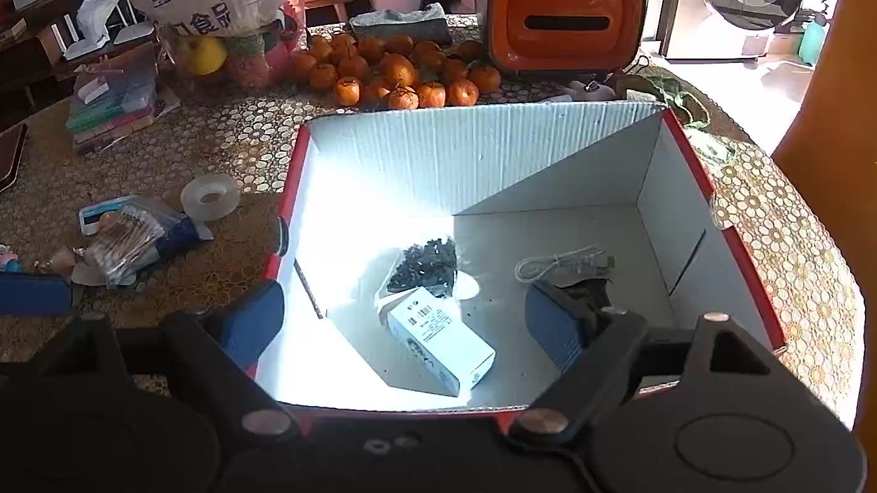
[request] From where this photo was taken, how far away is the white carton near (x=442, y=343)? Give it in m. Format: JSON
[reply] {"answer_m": 0.277}
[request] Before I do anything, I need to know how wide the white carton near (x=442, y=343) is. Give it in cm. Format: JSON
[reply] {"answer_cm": 3.7}
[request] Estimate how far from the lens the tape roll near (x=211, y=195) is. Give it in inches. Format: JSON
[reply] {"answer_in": 17.0}
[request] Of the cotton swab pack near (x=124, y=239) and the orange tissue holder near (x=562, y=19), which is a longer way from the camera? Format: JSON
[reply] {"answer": "orange tissue holder"}
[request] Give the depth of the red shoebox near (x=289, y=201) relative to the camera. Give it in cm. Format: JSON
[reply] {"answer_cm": 27.8}
